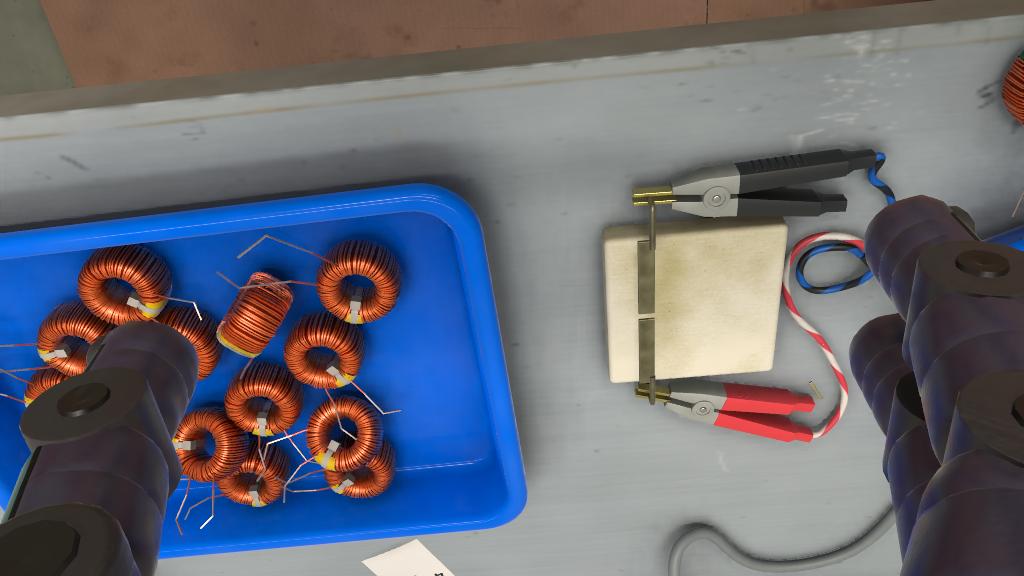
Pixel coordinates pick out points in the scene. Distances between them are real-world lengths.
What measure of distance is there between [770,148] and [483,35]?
730mm

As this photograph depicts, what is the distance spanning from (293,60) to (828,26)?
83.0 centimetres

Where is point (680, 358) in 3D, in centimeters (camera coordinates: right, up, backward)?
(7.9, -3.3, -37.4)

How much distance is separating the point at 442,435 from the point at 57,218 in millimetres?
205

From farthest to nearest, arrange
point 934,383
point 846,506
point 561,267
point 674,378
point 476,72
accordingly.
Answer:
point 846,506, point 674,378, point 561,267, point 476,72, point 934,383

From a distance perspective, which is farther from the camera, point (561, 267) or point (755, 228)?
point (561, 267)

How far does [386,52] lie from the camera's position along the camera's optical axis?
1.01 metres

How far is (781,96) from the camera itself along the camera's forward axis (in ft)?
1.04

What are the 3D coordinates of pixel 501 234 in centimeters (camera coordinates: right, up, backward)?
(-0.5, 2.3, -35.2)

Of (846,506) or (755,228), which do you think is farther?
(846,506)

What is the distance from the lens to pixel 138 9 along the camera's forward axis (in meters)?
0.98

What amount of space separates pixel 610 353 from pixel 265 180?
0.17m

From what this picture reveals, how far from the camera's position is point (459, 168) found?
333mm

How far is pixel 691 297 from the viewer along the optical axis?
1.163 feet

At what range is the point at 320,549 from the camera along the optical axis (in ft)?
1.55

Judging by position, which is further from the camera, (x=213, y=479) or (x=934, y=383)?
(x=213, y=479)

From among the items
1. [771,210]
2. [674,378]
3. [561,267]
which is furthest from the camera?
[674,378]

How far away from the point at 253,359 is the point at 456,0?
70.2cm

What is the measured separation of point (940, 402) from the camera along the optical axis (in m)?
0.06

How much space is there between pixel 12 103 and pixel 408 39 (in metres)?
0.71

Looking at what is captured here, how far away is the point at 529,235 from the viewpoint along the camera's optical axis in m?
0.35

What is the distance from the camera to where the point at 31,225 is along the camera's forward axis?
0.35m

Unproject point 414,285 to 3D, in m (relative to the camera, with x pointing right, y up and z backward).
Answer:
(-0.044, 0.001, -0.364)
